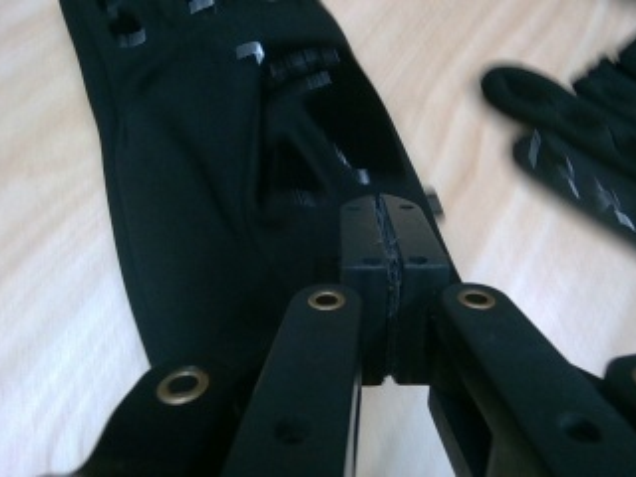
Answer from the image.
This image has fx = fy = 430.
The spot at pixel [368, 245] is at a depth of 8.9 centimeters.
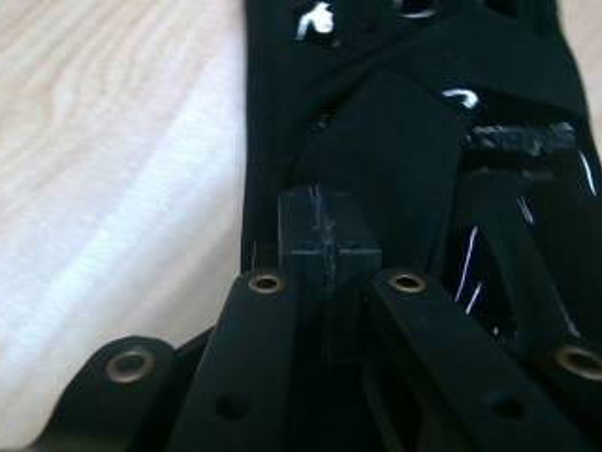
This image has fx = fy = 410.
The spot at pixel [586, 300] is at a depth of 10.0 centimeters.
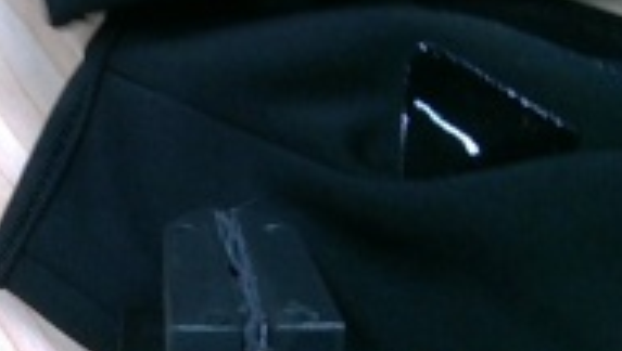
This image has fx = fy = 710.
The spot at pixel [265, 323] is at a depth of 7.5 centimeters.
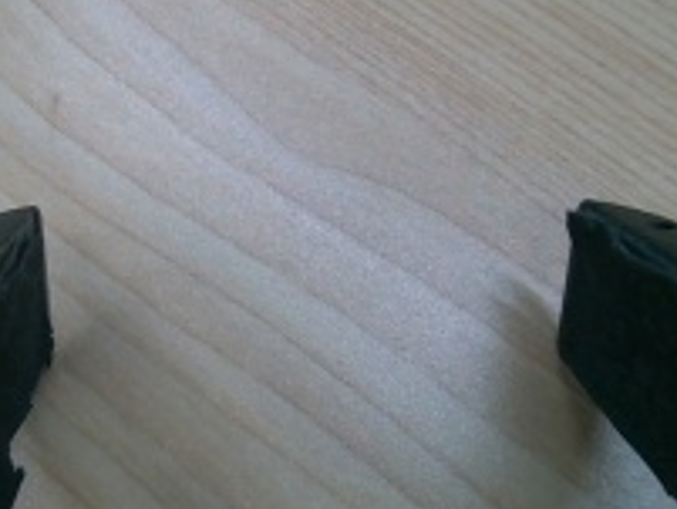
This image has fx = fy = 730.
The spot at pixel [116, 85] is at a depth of 12.0 centimeters.
